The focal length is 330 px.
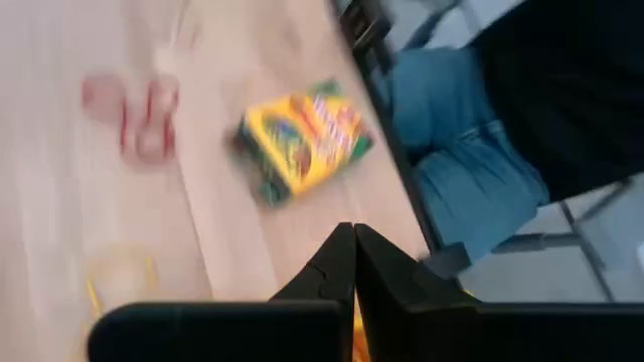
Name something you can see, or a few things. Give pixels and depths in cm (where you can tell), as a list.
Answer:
- crayon box (301, 141): 25.6 cm
- red rubber band (131, 115)

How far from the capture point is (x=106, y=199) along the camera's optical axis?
0.696 ft

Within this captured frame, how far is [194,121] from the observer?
0.836 ft

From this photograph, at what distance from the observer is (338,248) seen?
0.084m

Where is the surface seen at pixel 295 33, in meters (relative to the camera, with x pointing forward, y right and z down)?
(0.330, -0.030, -0.153)

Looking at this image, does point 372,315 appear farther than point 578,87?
No

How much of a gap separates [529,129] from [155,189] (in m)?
0.586

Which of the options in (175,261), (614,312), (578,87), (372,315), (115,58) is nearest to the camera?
(614,312)

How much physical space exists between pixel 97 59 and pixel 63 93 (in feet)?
0.117

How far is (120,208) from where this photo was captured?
21.4 cm

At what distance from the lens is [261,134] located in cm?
24.5

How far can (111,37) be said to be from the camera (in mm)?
250

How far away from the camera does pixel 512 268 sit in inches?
46.13

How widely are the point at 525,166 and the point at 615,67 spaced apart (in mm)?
189

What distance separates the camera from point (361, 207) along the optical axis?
11.49 inches

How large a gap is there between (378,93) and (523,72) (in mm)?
361

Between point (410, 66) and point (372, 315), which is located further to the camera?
point (410, 66)

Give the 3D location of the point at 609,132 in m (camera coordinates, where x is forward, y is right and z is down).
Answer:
(0.484, 0.427, -0.078)
